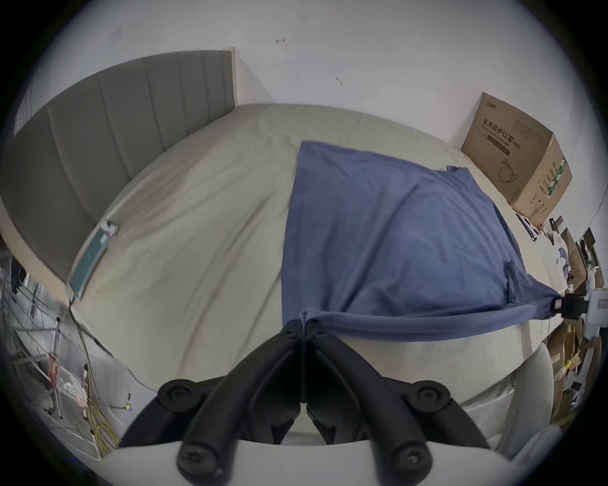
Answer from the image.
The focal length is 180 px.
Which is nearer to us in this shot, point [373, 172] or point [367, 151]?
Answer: Should be point [373, 172].
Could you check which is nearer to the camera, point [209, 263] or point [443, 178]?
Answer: Should be point [209, 263].
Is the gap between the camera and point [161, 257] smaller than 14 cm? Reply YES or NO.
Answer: NO.
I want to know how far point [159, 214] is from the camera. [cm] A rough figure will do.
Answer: 26 cm.
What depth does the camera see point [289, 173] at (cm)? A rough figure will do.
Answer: About 34 cm.
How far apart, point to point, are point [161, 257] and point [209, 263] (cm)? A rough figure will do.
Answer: approx 9 cm
